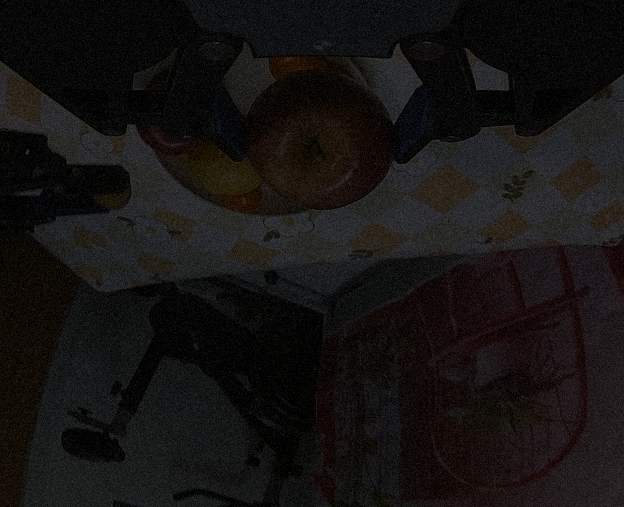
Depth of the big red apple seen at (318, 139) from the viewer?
Roughly 13 centimeters.
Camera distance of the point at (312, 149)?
Its depth is about 13 centimeters.
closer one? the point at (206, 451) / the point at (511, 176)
Should be the point at (511, 176).
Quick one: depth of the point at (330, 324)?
The depth is 139 centimeters.
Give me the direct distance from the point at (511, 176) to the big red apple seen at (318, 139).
Estimated: 28 centimeters.
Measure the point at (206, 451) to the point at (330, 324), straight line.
75 centimeters
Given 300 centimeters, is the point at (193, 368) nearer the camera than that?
Yes
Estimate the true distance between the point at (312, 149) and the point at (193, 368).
It's about 145 centimeters.
